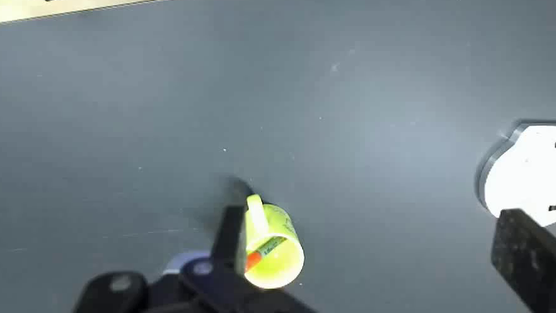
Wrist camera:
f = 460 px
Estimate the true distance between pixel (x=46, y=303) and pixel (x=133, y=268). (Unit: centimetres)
14.1 cm.
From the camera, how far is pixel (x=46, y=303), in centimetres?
70.2 cm.
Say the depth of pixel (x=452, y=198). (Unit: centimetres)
74.3 cm.
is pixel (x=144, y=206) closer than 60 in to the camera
Yep.
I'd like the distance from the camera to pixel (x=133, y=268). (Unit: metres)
0.704 m.
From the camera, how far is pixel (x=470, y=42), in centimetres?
66.0 cm.
